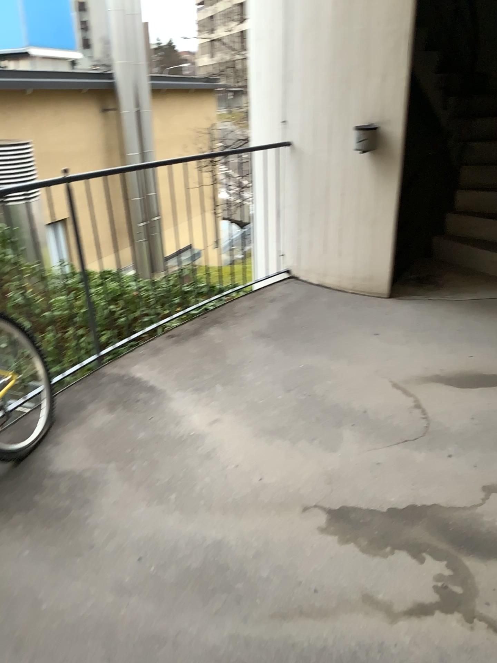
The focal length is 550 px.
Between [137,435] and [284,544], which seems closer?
[284,544]

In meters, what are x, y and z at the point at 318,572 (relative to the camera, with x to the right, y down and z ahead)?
(0.22, 0.77, 1.71)

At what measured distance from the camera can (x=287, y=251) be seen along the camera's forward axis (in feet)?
14.1

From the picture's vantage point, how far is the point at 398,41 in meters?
3.31

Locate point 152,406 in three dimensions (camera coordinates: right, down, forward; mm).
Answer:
(-456, 396, 2645)

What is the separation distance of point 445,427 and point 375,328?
3.64 ft

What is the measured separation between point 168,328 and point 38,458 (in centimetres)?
137

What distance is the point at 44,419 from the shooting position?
249cm

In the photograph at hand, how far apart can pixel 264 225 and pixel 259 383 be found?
1918 mm

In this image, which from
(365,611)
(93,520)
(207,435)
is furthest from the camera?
(207,435)

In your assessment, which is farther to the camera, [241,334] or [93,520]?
[241,334]

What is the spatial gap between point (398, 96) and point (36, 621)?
3.32m

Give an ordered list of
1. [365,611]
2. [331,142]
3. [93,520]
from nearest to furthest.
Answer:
[365,611] → [93,520] → [331,142]

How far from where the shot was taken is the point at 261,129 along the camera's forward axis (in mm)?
4273

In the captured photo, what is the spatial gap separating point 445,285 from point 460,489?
249 cm

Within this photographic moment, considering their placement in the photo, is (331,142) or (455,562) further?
(331,142)

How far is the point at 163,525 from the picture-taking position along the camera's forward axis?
190 cm

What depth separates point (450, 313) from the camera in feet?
12.1

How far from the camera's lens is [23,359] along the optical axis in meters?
2.59

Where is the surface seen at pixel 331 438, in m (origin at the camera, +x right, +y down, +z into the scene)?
(0.36, 0.49, 2.38)

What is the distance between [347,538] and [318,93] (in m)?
2.93

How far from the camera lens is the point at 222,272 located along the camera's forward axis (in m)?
3.94

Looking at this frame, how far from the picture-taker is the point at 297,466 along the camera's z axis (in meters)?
2.20
